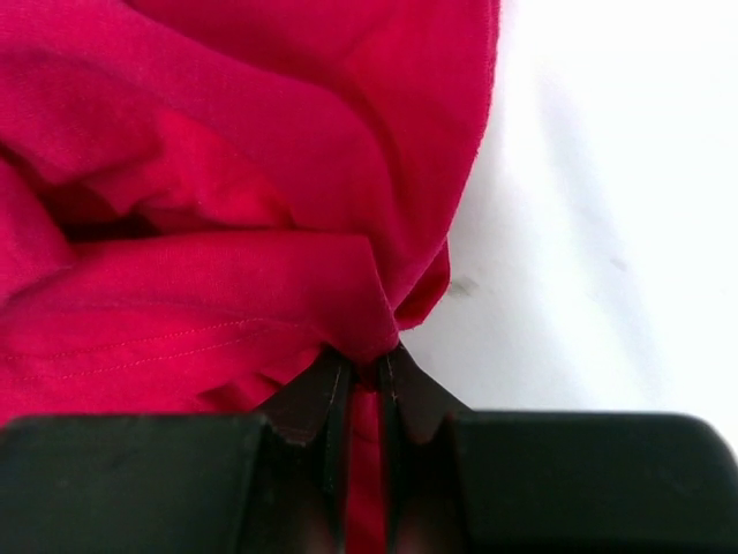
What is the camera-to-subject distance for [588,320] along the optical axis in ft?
0.512

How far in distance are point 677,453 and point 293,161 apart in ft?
0.338

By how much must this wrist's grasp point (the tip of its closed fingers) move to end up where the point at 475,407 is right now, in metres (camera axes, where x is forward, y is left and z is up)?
(0.025, -0.043, -0.030)

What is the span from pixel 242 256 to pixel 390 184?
4.3 centimetres

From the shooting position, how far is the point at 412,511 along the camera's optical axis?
5.8 cm

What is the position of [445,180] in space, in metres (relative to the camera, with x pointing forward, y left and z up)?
(0.121, -0.022, 0.025)

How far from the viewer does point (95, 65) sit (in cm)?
10.8

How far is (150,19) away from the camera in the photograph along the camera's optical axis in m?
0.108

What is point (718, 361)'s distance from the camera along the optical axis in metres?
0.166

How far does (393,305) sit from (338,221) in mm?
29

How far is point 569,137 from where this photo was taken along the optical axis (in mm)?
129

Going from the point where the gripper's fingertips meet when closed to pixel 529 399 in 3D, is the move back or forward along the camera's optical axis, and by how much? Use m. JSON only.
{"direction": "forward", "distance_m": 0.021}

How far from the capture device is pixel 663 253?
14.6cm

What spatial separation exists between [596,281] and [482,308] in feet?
0.127

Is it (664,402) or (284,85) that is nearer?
(284,85)

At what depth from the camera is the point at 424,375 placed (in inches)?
3.93

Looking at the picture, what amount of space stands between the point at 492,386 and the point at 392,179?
0.089m

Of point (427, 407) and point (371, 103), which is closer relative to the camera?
point (427, 407)

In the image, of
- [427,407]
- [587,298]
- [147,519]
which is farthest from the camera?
[587,298]

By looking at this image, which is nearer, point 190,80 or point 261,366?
point 190,80

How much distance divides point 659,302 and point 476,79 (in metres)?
0.102

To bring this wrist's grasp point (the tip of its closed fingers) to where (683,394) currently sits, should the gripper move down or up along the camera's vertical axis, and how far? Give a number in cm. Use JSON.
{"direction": "down", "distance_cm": 2.5}

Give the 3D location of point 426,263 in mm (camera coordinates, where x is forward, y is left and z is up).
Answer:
(129, -17, 3)

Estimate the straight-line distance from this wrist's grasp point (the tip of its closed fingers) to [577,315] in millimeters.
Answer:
73

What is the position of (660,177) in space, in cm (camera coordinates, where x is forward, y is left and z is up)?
(13.5, -8.9, 2.9)

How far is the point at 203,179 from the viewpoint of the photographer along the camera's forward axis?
12.1 cm

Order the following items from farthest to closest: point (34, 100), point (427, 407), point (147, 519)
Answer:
point (34, 100) > point (427, 407) > point (147, 519)
